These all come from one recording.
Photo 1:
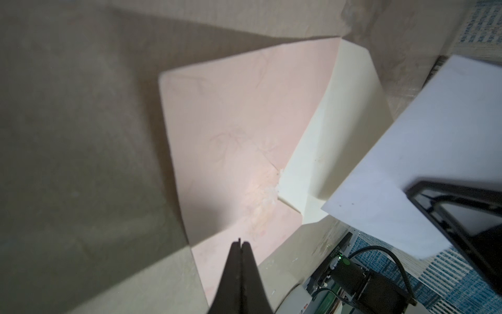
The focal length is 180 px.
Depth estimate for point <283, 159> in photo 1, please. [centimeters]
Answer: Depth: 11.1 centimetres.
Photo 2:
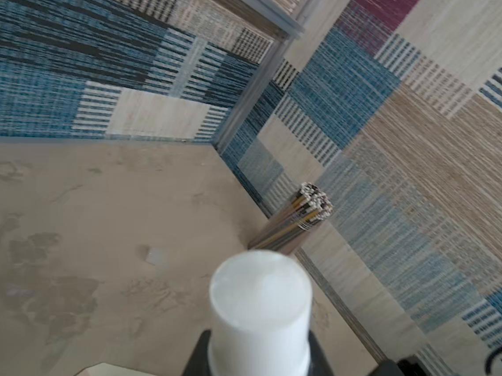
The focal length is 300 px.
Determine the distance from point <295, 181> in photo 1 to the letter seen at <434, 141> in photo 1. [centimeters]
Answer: ~8.1 centimetres
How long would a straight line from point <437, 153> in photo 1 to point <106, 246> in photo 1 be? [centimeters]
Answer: My estimate is 16.9 centimetres.
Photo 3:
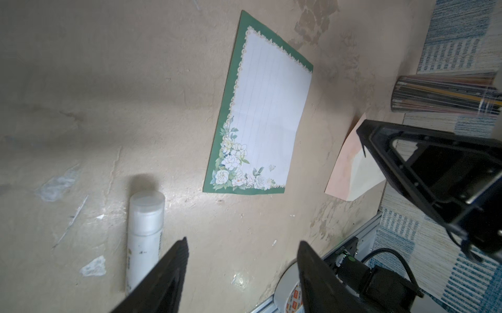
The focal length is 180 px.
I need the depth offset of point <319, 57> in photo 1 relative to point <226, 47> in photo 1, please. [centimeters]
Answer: Something like 3.4 centimetres.
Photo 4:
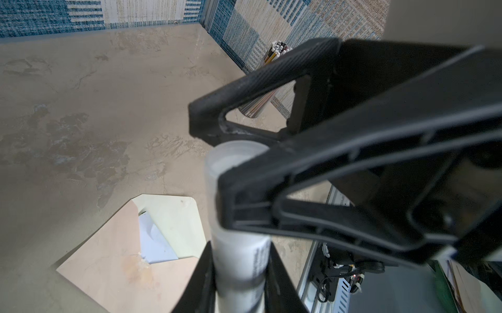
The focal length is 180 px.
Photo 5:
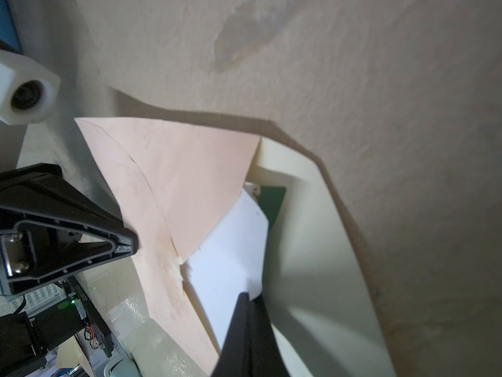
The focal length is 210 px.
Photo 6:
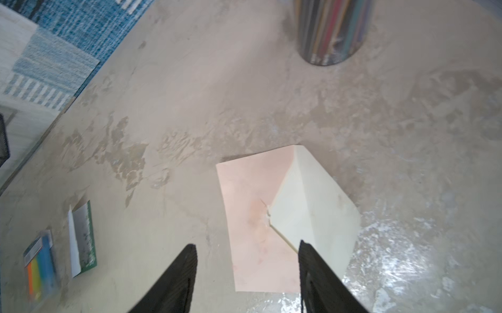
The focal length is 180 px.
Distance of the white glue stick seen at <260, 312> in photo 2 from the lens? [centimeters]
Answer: Around 6.2 centimetres.
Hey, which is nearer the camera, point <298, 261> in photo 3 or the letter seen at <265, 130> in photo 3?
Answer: It looks like point <298, 261> in photo 3 is nearer.
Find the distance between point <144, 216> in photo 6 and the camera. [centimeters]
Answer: 31.6 centimetres.
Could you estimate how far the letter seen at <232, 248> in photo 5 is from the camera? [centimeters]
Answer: 9.3 centimetres.
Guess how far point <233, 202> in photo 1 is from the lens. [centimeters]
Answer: The depth is 9.9 centimetres.
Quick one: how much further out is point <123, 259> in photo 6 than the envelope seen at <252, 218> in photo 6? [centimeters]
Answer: Something like 8.3 centimetres.
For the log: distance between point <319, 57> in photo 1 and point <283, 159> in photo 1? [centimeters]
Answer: I get 5.7 centimetres.
